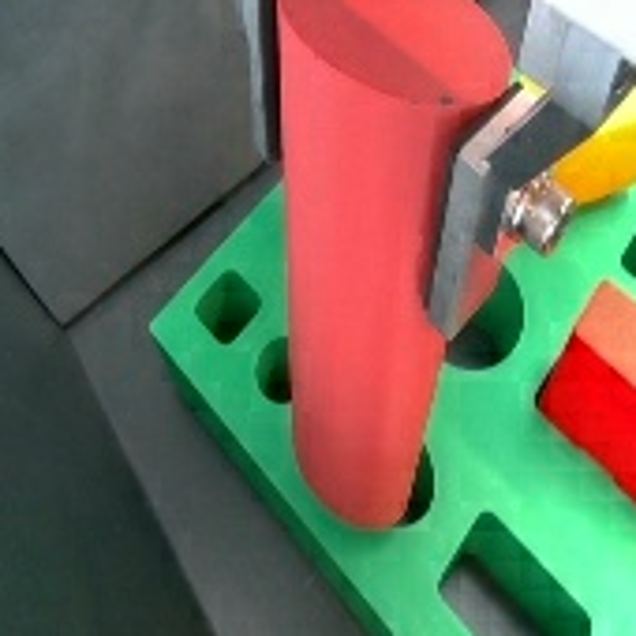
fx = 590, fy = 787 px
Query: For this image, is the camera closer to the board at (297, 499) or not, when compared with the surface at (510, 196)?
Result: No
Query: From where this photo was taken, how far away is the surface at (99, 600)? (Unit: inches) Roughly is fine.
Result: 9 in
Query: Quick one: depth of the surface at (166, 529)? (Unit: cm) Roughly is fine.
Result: 30 cm
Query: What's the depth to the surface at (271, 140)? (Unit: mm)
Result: 165 mm
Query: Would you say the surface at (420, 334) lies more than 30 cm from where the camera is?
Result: No
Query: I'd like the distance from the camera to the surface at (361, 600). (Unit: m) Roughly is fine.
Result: 0.24 m
